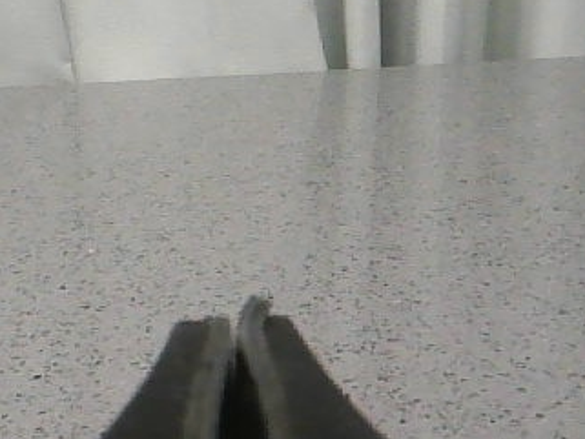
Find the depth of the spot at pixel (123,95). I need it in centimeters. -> 63.8 cm.
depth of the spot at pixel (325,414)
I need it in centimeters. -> 9.3 cm.
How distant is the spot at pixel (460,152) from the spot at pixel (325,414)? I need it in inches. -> 16.9 in.
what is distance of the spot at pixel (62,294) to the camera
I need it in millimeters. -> 355 mm.
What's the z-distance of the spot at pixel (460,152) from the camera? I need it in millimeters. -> 510 mm.
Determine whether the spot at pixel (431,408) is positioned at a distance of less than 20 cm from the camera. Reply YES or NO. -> NO.
